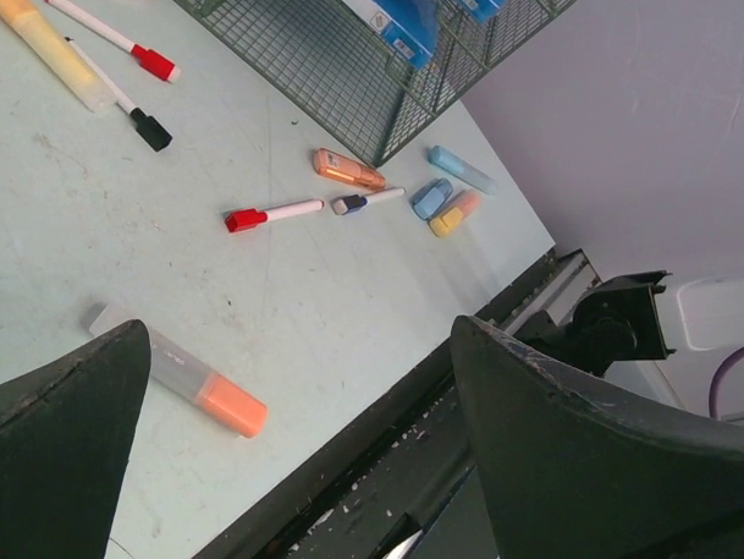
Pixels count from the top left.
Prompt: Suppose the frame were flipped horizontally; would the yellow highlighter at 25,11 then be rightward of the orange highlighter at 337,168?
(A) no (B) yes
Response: B

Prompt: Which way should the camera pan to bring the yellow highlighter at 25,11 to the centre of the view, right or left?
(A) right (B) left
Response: B

